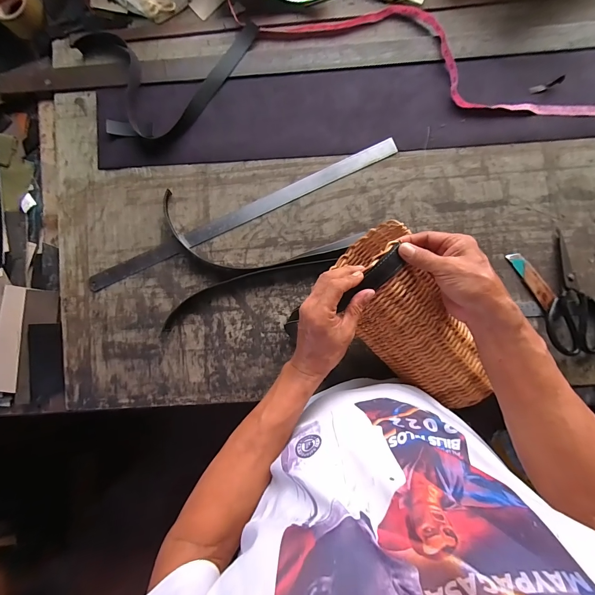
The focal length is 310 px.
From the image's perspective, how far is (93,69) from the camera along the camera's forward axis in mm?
634

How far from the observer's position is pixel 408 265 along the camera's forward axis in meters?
0.378

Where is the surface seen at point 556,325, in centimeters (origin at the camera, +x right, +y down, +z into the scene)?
(45.7, 4.8, 55.0)

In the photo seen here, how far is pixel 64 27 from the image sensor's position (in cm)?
64.4

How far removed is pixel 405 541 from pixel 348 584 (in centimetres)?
5.2

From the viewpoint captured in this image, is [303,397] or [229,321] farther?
[229,321]

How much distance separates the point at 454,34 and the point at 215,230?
1.932 feet

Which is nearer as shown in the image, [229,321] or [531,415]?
[531,415]

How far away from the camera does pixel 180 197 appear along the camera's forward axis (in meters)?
0.607

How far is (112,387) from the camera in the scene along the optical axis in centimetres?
59.6

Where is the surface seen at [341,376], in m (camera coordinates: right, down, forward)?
(0.079, 0.143, 0.562)

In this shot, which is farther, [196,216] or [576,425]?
[196,216]

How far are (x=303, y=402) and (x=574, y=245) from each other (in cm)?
57.3

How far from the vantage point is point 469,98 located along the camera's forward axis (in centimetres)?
59.7

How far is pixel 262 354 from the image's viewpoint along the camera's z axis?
58.0cm

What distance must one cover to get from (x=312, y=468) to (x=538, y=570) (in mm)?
165

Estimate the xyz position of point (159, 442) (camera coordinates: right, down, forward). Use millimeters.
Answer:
(-760, 804, 1724)

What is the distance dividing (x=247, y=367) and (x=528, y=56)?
795mm

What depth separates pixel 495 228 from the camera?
57.4cm

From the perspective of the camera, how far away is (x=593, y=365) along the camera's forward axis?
0.554 metres

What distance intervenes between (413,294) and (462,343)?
0.097 m
